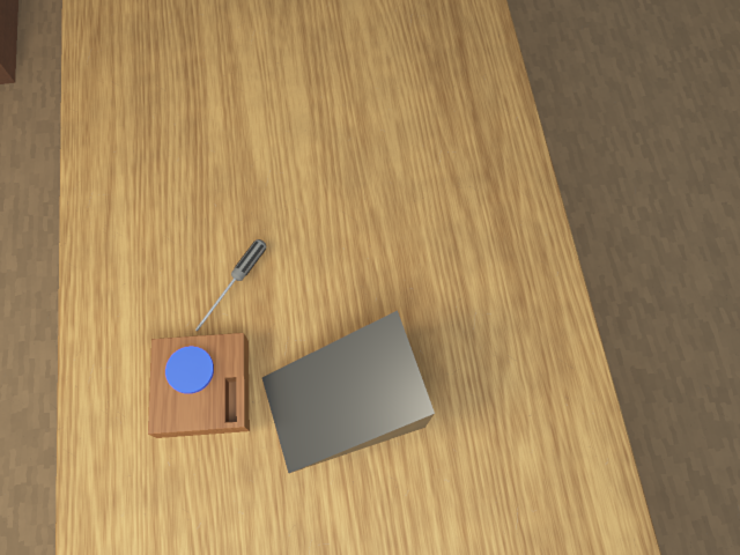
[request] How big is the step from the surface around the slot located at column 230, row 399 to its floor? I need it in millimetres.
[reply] 23
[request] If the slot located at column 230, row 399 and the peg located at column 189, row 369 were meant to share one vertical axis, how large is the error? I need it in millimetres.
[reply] 54
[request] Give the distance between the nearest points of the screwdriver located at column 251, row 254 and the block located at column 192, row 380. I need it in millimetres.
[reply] 13
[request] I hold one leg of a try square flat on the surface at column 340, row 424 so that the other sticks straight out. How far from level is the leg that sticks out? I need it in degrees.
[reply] 58
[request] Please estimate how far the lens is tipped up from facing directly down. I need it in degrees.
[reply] 21
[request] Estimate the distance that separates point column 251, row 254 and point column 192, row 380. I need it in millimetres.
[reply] 162
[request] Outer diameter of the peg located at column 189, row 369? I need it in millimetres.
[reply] 49
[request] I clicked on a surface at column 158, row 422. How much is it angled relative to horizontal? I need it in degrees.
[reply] 0
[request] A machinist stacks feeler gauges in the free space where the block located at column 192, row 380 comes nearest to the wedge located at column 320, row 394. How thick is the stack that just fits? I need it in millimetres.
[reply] 14
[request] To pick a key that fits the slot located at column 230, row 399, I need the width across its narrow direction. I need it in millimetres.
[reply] 12
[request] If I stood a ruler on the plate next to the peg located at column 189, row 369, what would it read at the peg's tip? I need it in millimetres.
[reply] 7
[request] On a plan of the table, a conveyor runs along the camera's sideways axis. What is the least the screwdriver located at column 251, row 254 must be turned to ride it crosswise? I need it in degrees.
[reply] 30
